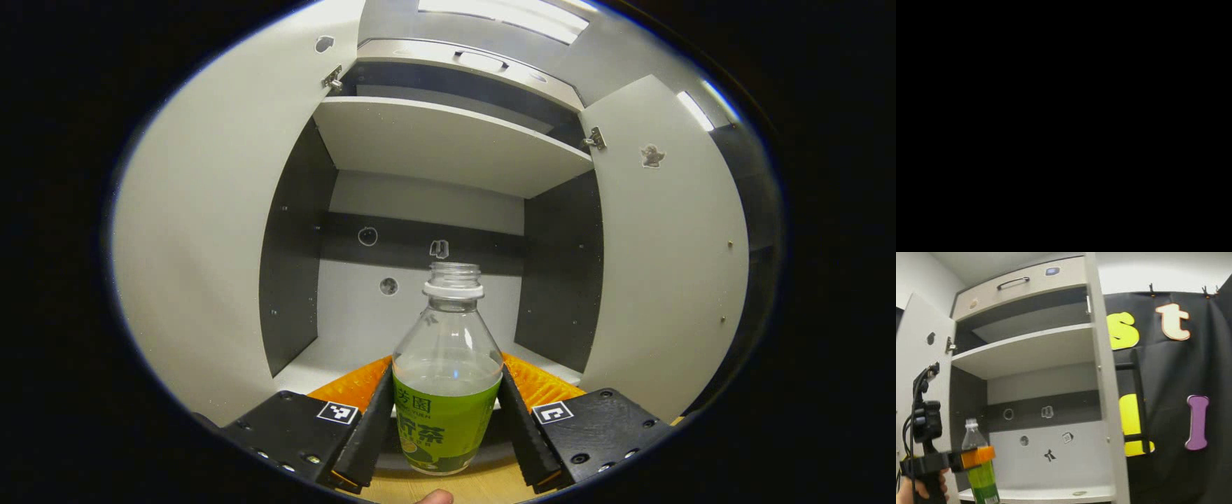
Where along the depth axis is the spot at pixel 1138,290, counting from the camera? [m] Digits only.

1.199

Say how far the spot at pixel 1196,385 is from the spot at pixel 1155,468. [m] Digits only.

0.495

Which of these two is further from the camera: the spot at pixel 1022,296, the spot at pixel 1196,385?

spot at pixel 1196,385

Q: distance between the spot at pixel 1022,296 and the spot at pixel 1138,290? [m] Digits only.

0.826

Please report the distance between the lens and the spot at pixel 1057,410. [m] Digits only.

0.820

